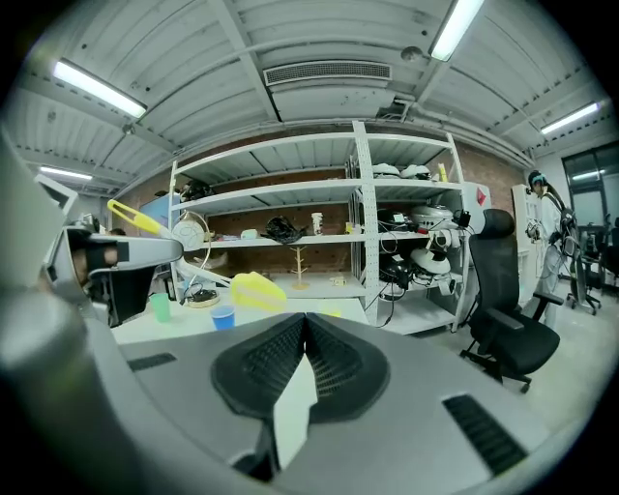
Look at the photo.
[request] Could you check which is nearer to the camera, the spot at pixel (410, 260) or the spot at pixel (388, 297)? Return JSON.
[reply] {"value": "spot at pixel (388, 297)"}
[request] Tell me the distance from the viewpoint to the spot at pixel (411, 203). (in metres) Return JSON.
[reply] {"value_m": 1.55}
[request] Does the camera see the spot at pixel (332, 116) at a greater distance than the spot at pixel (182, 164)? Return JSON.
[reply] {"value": false}
